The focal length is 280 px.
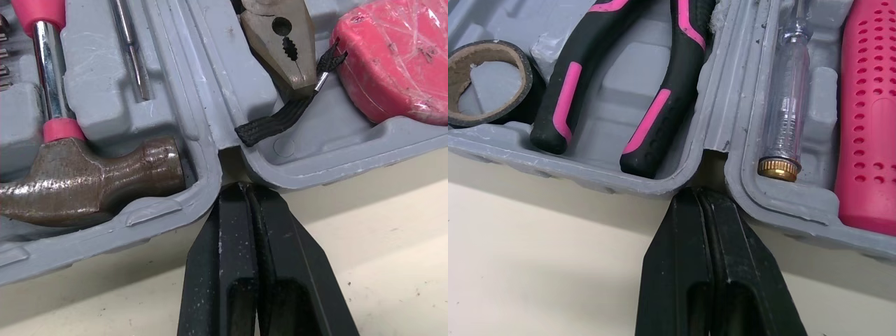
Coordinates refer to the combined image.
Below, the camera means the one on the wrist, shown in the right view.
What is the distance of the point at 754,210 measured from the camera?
7.6 cm

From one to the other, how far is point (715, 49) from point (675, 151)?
1.61 inches

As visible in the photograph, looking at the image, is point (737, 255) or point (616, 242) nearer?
point (737, 255)

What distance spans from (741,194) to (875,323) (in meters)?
0.061

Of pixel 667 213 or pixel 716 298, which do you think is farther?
pixel 667 213

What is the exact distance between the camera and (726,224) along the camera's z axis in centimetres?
7.1

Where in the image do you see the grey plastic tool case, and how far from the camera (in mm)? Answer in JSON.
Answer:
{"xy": [727, 92], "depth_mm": 92}

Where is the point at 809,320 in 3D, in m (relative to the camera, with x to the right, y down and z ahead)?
(0.043, 0.047, 0.086)

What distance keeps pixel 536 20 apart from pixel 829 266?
0.493ft

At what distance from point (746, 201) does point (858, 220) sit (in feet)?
0.107

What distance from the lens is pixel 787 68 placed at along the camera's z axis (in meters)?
0.103

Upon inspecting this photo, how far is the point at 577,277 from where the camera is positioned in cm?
9.5

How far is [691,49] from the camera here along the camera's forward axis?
0.101 metres

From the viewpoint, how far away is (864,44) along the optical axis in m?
0.100

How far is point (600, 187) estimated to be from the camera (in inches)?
3.62

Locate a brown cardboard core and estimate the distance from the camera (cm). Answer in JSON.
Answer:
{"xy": [516, 56], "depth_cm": 10.7}

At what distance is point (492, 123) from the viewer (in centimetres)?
9.7

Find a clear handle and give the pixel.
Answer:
(788, 92)

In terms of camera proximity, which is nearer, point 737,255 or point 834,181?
point 737,255

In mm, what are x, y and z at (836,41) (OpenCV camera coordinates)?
(68, -53, 112)
